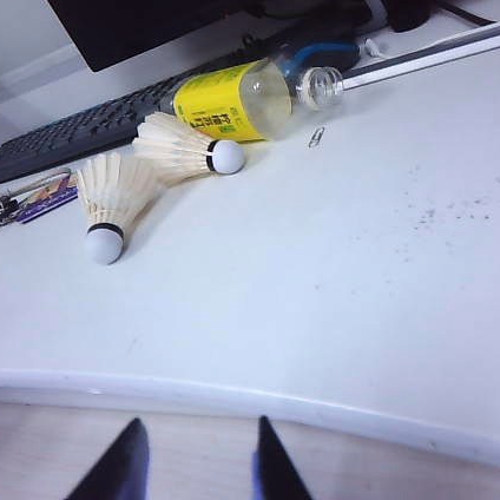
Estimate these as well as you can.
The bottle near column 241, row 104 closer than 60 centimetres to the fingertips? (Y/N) Y
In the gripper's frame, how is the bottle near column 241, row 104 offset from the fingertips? 0.9 centimetres left; 6.4 centimetres down; 34.4 centimetres forward
